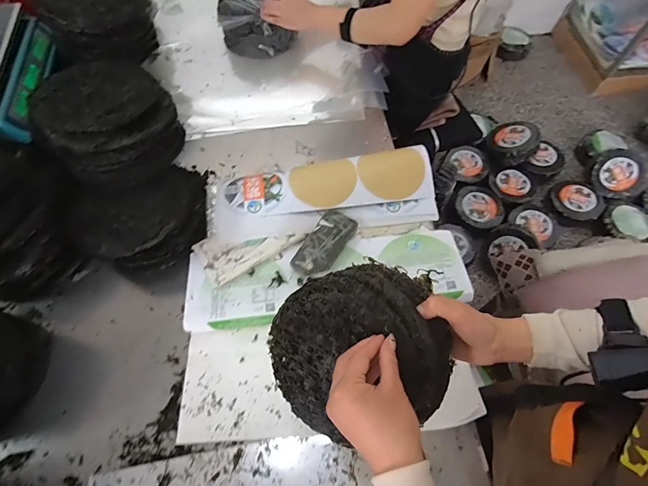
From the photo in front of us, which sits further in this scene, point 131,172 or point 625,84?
point 625,84

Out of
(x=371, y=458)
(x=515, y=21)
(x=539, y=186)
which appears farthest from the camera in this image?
(x=515, y=21)

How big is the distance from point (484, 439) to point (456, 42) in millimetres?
892

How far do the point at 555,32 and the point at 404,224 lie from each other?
2310 mm

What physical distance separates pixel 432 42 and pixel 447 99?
17.1 centimetres

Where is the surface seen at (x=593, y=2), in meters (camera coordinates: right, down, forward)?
(1.519, -1.359, 2.035)

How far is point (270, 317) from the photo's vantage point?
618 millimetres

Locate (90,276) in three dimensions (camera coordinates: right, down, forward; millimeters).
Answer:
(-453, 64, 699)

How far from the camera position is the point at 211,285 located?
0.64m

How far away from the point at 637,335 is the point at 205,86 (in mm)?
954

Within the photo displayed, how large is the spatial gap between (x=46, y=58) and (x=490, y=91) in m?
1.96

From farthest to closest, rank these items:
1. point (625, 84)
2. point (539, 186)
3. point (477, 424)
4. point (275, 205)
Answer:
1. point (625, 84)
2. point (539, 186)
3. point (275, 205)
4. point (477, 424)

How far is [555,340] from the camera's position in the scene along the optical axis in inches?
14.88

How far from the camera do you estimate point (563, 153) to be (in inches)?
67.61

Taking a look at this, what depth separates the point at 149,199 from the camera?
62.9 centimetres

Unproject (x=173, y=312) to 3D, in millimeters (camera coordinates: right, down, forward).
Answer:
(-276, 126, 660)

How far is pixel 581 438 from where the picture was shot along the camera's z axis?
38.4cm

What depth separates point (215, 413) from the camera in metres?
0.58

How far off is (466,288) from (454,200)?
1.06 meters

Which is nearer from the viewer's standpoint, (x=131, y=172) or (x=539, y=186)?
(x=131, y=172)

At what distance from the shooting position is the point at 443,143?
1.11 metres

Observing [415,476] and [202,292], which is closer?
[415,476]

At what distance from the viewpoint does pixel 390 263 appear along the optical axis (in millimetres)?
667
